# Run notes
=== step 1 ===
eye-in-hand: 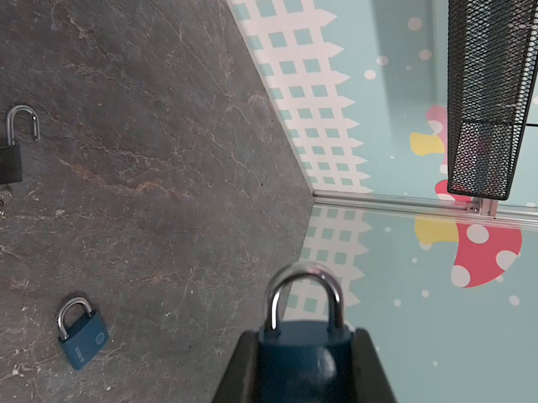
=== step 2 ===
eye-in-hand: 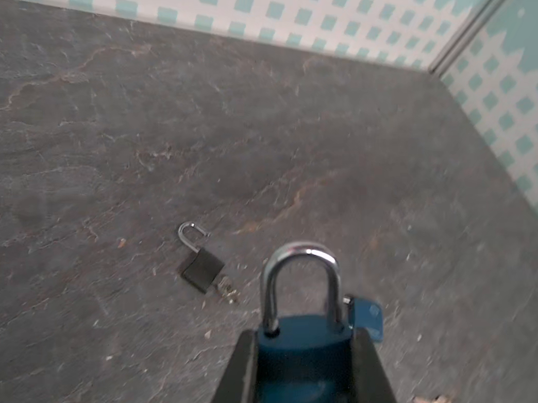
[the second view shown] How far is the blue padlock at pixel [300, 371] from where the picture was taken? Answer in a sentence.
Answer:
Looking through the camera, the blue padlock at pixel [300, 371] is about 8.6 centimeters away.
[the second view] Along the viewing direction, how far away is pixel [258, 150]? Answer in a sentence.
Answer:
Pixel [258, 150] lies at roughly 46.0 centimeters from the camera.
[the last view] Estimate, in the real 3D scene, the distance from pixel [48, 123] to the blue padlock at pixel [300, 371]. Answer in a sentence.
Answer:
Taking depth into account, pixel [48, 123] and the blue padlock at pixel [300, 371] are 39.3 centimeters apart.
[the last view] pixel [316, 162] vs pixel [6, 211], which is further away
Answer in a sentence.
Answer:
Depth comparison of pixel [316, 162] and pixel [6, 211]: the farther is pixel [316, 162].
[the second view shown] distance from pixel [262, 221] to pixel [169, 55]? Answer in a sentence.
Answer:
The distance from pixel [262, 221] to pixel [169, 55] is 26.9 centimeters.
